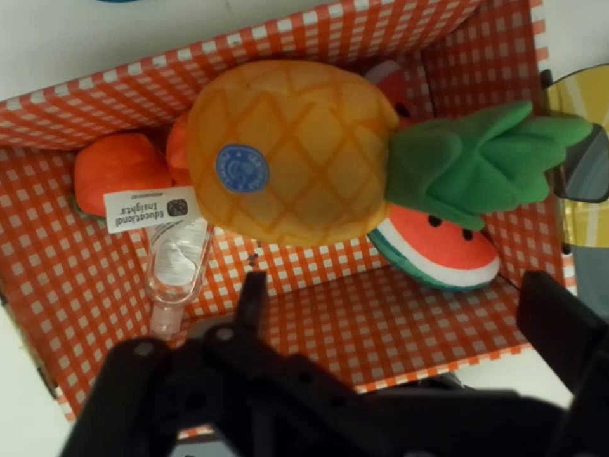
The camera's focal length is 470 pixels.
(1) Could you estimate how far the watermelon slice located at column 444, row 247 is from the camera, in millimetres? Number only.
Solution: 247
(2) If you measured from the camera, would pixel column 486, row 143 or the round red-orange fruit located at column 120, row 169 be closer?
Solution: pixel column 486, row 143
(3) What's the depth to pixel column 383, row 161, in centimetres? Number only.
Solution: 19
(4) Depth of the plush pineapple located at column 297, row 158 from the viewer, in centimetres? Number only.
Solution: 18
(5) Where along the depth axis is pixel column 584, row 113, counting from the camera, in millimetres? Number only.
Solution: 196
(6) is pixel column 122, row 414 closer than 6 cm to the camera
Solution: No
